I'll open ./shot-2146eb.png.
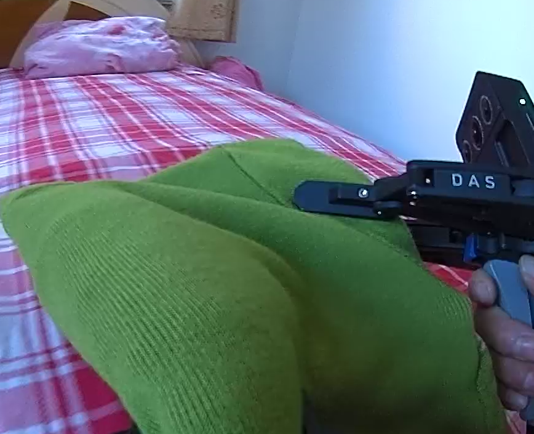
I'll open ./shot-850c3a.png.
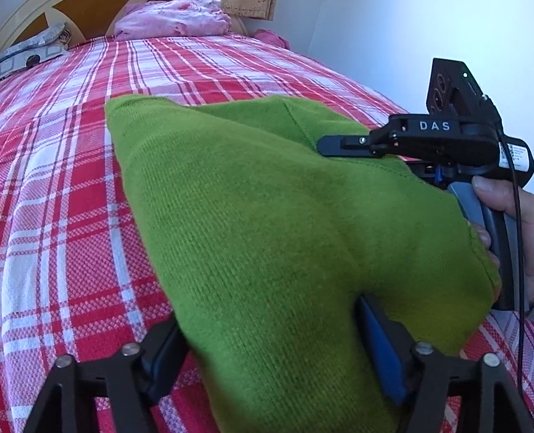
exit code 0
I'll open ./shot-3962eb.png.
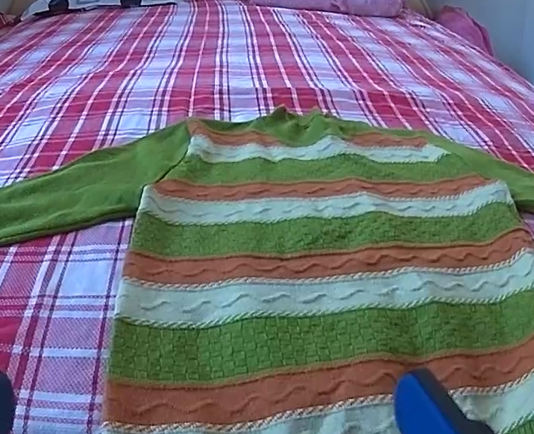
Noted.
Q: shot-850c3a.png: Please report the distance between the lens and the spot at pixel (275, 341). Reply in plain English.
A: The range from the camera to the spot at pixel (275, 341) is 7.5 cm.
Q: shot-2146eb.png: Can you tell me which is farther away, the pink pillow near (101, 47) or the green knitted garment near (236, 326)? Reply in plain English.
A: Ranking the pink pillow near (101, 47) and the green knitted garment near (236, 326) by depth, the farther comes out as the pink pillow.
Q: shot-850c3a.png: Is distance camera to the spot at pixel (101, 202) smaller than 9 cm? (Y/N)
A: N.
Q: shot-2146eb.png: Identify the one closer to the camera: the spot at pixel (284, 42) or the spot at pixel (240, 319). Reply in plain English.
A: Comparing the spot at pixel (284, 42) and the spot at pixel (240, 319), the smaller distance from the camera belongs to the spot at pixel (240, 319).
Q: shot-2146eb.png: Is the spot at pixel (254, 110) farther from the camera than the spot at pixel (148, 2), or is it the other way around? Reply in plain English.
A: Of the spot at pixel (254, 110) and the spot at pixel (148, 2), the camera is farther from the spot at pixel (148, 2).
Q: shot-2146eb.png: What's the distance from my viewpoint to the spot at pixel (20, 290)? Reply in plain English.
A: From the lens, the spot at pixel (20, 290) is about 24.1 cm away.
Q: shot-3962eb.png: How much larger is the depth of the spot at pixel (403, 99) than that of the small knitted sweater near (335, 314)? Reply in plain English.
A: Measured from the camera, the spot at pixel (403, 99) sits behind the small knitted sweater near (335, 314) by 41.8 cm.
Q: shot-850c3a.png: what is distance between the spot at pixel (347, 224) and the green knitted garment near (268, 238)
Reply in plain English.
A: The real-world distance between the spot at pixel (347, 224) and the green knitted garment near (268, 238) is approximately 5.4 cm.
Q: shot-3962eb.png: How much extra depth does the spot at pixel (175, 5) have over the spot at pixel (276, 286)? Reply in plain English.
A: The difference in camera distance, the spot at pixel (175, 5) minus the spot at pixel (276, 286), is 114.7 cm.
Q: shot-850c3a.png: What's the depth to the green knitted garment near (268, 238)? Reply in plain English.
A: The green knitted garment near (268, 238) lies at roughly 9.6 cm from the camera.
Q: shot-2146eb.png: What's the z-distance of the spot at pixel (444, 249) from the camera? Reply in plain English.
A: The spot at pixel (444, 249) sits 23.4 cm from the camera.
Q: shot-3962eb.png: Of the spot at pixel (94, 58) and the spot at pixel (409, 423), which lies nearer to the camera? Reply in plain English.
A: Between the spot at pixel (409, 423) and the spot at pixel (94, 58), the nearer to the camera turns out to be the spot at pixel (409, 423).
